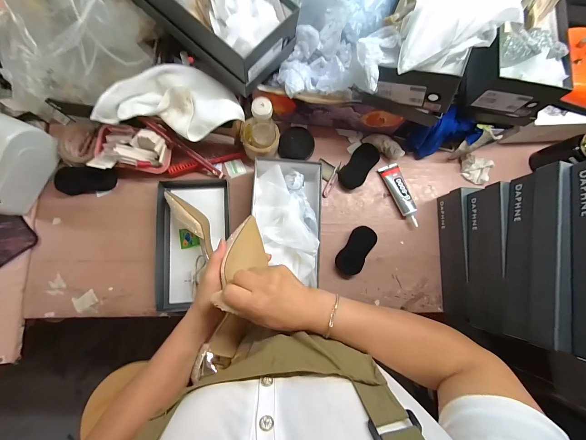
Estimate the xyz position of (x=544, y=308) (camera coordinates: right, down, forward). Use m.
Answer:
(0.390, 0.137, 0.405)

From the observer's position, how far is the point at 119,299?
0.604 metres

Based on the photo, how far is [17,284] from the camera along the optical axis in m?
0.584

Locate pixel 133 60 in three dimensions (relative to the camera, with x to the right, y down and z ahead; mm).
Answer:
(-329, -329, 540)

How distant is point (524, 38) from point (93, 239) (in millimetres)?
1020

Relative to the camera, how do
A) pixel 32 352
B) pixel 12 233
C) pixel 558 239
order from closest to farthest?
pixel 558 239, pixel 12 233, pixel 32 352

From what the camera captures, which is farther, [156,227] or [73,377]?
[73,377]

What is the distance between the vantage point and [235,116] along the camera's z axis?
542mm

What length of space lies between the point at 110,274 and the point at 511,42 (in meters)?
0.996

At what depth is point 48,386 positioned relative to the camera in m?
1.153

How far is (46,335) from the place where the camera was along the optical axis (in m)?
1.137

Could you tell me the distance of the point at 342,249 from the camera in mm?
662

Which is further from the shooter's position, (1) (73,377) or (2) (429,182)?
(1) (73,377)

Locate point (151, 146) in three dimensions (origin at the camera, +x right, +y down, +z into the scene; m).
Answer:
(-0.313, -0.163, 0.576)

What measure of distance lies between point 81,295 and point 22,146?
13.22 inches

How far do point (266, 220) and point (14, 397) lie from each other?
1.465 meters

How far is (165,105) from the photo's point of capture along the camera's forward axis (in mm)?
543

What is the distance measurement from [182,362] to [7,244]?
57.1cm

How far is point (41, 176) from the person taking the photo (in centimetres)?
59.5

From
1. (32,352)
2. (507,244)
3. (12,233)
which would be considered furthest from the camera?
(32,352)

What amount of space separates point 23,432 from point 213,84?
66.11 inches

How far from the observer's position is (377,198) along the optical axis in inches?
27.41

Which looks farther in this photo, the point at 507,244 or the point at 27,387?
the point at 27,387
